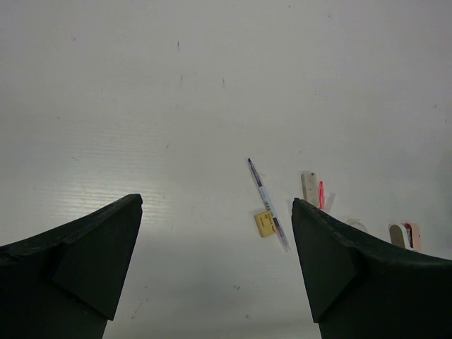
Tool tip moves 6 cm along its heading. Still short of the yellow block at (264, 220) afterwards? (Y/N) Y
Quick one: lateral offset from the jaws to the yellow block at (264, 220), in centimeters? right: 5.9 cm
